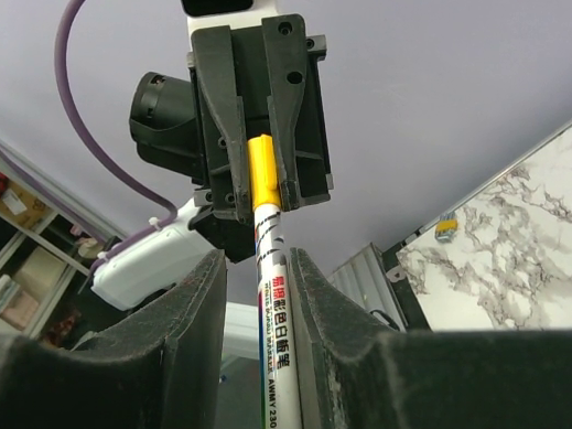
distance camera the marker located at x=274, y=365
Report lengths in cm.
Depth: 11.6 centimetres.
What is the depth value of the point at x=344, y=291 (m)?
That's 0.776 metres.
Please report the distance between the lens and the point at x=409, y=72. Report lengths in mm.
643 millimetres from the camera.
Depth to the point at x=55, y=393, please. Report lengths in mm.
It's roughly 41 millimetres from the lens.
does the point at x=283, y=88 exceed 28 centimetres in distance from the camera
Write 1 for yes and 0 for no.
0
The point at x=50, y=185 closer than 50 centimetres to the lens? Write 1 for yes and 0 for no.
0
